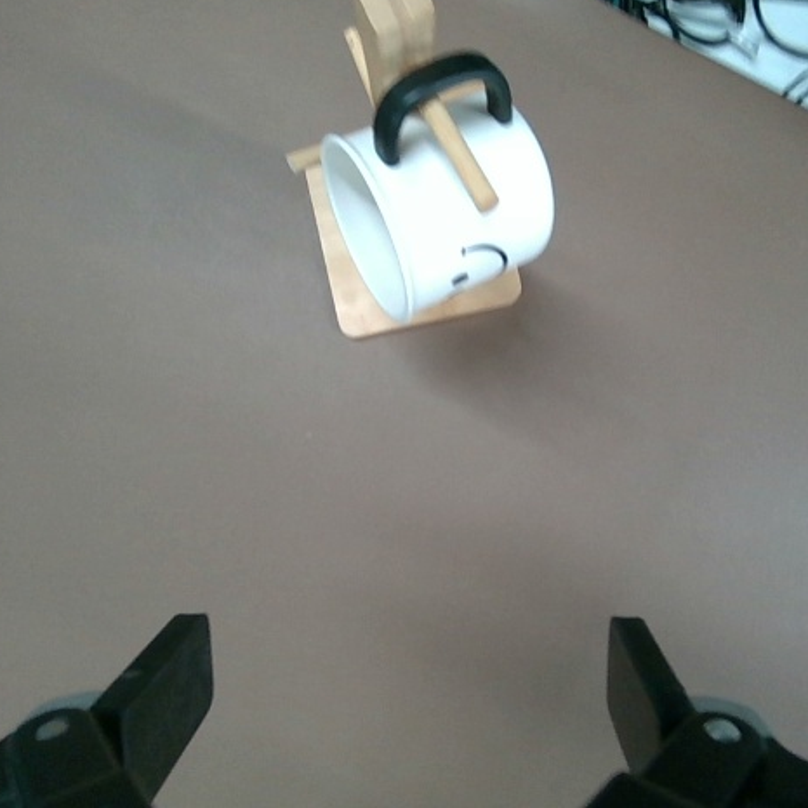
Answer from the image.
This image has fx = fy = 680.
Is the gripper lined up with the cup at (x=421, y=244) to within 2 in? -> No
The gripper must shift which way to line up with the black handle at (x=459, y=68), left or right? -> Right
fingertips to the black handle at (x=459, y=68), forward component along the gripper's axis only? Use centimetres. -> Around 12.5 cm
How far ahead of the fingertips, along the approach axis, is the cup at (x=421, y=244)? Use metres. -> Around 0.144 m
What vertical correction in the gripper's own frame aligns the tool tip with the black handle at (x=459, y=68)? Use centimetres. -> Up by 18.6 cm
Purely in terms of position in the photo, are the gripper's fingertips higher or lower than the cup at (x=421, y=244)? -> Lower
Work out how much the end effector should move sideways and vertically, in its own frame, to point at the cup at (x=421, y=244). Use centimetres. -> Left by 0.4 cm; up by 11.8 cm
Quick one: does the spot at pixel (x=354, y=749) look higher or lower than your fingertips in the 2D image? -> Lower
